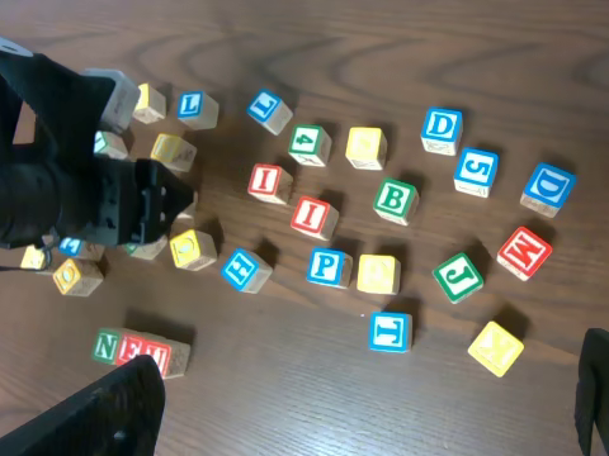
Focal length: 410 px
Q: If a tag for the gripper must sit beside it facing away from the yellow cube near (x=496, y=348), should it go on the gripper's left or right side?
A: left
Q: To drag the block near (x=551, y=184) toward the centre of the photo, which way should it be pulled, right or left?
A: left
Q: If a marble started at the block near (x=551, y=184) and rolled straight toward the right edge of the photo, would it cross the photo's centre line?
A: no
